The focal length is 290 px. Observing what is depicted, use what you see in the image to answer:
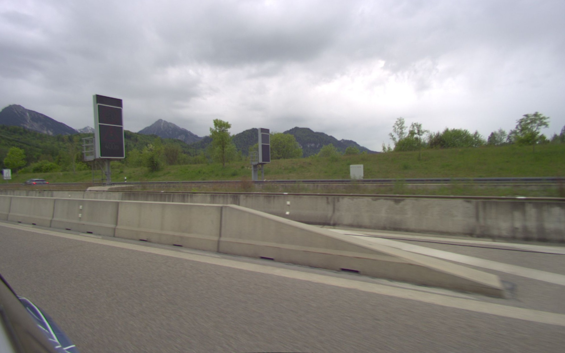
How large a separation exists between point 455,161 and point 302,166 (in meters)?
16.0

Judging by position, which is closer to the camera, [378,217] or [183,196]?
[378,217]

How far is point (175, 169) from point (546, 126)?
150 ft

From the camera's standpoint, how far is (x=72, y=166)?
6912cm

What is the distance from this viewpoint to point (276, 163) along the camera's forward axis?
1561 inches

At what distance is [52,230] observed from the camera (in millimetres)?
8770

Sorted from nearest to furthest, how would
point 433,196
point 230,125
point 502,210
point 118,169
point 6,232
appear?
1. point 502,210
2. point 433,196
3. point 6,232
4. point 230,125
5. point 118,169

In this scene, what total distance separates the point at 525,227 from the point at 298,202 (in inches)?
216

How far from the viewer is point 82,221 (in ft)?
27.1

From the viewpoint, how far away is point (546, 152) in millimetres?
27592

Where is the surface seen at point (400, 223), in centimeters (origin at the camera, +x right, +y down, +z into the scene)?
(312, 118, 751)

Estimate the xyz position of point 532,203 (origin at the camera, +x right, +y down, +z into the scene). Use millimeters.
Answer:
(5477, 584, 6316)

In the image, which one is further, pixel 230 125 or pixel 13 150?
pixel 13 150

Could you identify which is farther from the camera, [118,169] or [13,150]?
[13,150]

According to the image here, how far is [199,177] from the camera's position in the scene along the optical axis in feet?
128

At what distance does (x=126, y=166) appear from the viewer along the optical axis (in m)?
56.5

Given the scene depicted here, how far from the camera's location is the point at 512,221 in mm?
6452

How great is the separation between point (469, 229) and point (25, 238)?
1102cm

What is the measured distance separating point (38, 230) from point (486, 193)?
41.2ft

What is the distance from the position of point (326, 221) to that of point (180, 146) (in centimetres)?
4895

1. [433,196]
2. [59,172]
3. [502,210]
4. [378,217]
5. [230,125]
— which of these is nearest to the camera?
[502,210]

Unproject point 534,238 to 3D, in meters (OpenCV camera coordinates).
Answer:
(5.38, 1.29, 6.16)

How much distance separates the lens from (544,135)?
35.7m
